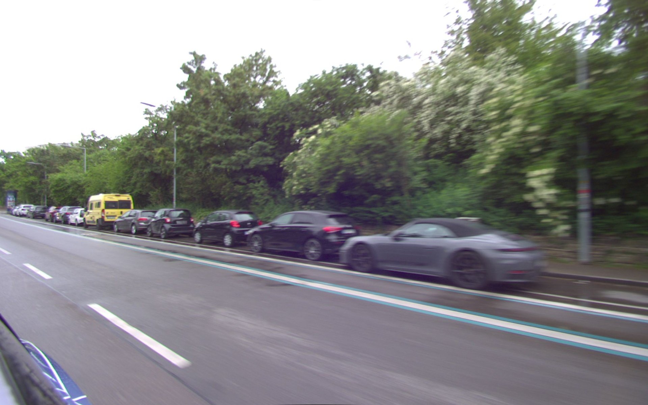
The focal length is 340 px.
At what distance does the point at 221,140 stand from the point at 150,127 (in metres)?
13.0

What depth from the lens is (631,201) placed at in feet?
28.9

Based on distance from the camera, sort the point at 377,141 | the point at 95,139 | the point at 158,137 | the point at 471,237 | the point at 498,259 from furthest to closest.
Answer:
the point at 95,139 → the point at 158,137 → the point at 377,141 → the point at 471,237 → the point at 498,259

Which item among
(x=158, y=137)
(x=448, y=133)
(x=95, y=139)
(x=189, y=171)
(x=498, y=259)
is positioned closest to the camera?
(x=498, y=259)

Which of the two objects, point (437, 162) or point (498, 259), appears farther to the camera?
point (437, 162)

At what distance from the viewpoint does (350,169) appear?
495 inches

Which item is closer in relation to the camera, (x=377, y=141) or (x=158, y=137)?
(x=377, y=141)

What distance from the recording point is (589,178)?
8469mm

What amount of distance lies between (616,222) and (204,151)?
1881cm

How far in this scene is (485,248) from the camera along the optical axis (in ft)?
20.2

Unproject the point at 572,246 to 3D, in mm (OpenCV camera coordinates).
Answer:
(6770, 1167, 9006)

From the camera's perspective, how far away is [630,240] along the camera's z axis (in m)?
8.23

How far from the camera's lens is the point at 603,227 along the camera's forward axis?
27.9ft

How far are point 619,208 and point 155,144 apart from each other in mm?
29309

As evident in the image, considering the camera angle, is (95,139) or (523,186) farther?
(95,139)

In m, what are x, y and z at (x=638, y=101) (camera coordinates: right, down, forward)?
(6.70, -2.04, 7.06)

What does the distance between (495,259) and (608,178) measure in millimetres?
5805

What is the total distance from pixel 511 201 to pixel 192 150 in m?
19.8

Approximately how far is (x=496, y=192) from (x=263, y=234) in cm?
761

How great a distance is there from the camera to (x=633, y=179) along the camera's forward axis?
8540 millimetres

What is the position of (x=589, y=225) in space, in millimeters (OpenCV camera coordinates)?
(6778, 579, 8428)

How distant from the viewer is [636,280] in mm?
6644

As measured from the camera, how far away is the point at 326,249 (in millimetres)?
9647
